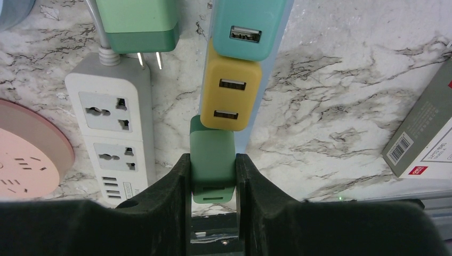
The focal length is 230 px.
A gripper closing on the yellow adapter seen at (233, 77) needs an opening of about 1.0 inches.
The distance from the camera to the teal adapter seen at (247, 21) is 3.5 inches.
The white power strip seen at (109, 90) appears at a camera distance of 6.2 inches.
